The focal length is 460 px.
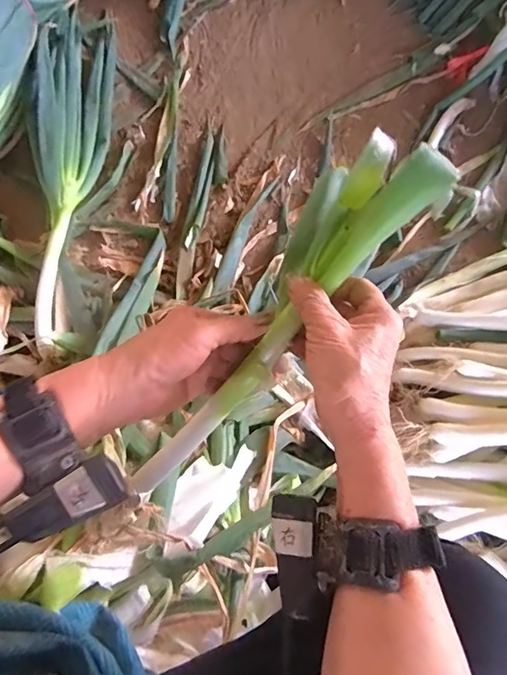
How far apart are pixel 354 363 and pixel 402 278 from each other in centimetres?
63.3

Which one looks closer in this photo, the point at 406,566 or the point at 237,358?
the point at 406,566

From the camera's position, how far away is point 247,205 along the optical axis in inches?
36.36

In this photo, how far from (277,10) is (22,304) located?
0.93m

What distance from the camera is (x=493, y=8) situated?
101.9 centimetres

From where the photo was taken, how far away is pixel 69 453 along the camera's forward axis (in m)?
0.30

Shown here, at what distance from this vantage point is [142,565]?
1.510 feet

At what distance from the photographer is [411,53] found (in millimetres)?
1060

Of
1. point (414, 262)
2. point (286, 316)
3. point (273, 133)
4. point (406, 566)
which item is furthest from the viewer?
point (273, 133)

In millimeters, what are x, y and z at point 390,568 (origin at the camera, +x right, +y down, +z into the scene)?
(76, 128, 256)

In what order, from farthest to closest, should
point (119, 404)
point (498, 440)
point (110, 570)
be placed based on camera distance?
point (498, 440)
point (110, 570)
point (119, 404)

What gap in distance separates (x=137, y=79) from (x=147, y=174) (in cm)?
28.8

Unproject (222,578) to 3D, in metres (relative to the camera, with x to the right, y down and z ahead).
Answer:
(-0.036, 0.278, 0.534)

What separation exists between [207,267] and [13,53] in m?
0.61

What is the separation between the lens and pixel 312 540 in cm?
29.2

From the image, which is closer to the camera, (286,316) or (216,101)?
(286,316)

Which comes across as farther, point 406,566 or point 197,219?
point 197,219

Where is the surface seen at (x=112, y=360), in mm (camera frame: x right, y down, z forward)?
(-96, 16, 317)

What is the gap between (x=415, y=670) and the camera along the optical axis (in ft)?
0.76

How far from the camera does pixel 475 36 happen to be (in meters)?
1.04

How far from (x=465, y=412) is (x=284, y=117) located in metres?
0.74

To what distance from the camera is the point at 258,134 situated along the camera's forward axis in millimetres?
1000

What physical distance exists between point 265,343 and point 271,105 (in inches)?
33.64
